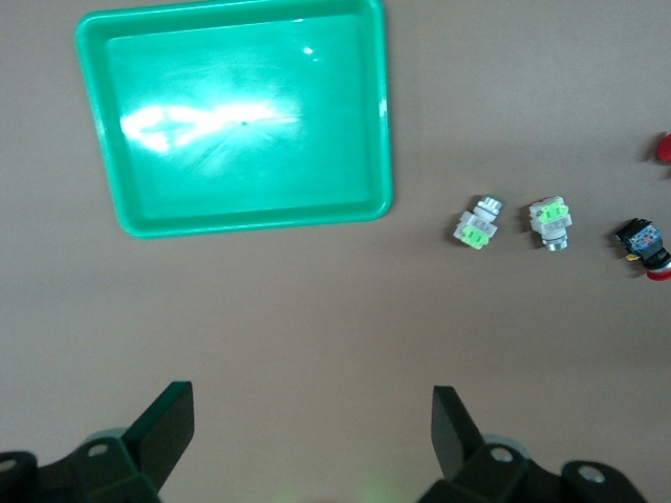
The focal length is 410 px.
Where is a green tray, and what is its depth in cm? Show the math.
Location: (241, 110)
Edge pixels: (97, 126), (386, 102)
Apparent size = √((386 − 97)² + (126 − 102)²) = 290 px
Real size ≈ 33.5 cm
Depth = focal length × real size / apparent size = 410 × 33.5 / 290 = 47.4 cm
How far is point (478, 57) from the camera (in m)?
0.47
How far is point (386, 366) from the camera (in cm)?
58.2
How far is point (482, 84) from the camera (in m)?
0.47
